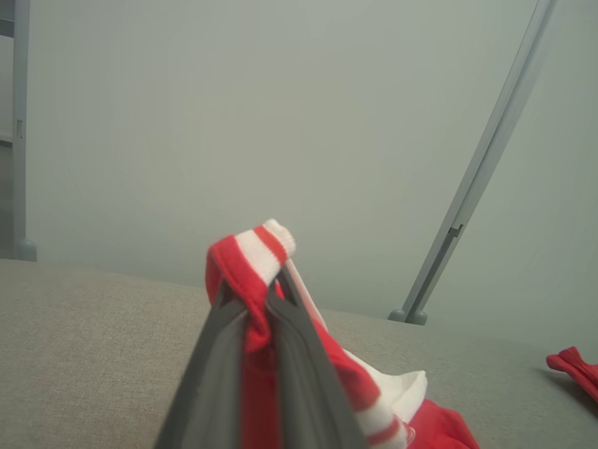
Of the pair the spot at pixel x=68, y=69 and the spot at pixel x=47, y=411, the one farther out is the spot at pixel x=68, y=69.
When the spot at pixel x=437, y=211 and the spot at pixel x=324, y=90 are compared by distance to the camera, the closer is the spot at pixel x=324, y=90.
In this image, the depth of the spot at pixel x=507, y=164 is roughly 76 centimeters.
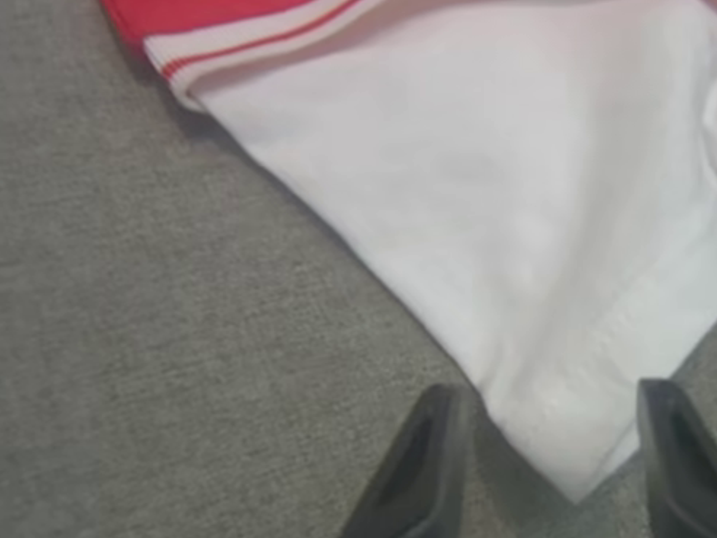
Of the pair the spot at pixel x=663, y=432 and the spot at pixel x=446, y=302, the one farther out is the spot at pixel x=446, y=302.
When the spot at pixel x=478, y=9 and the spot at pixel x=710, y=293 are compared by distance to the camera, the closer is the spot at pixel x=710, y=293.
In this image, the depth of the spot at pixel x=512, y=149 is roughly 16 centimeters.
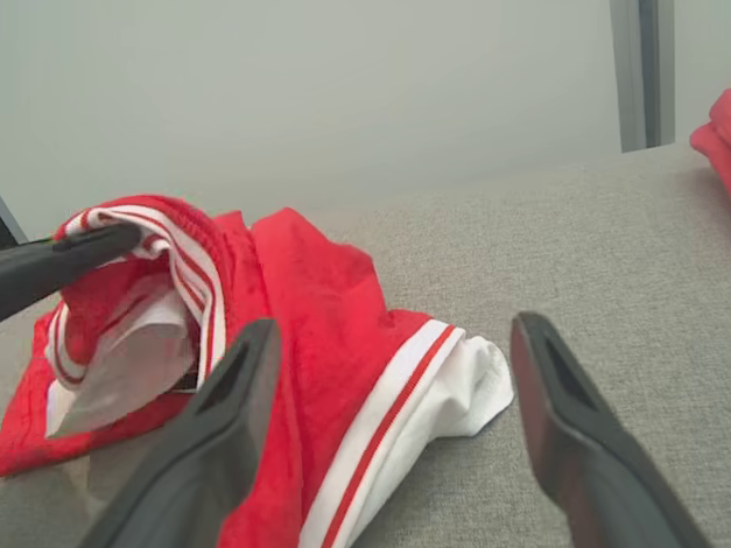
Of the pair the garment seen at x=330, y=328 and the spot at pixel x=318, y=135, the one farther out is the spot at pixel x=318, y=135.
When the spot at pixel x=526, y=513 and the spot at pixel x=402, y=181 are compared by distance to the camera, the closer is the spot at pixel x=526, y=513.
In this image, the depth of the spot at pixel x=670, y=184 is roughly 38 centimeters.
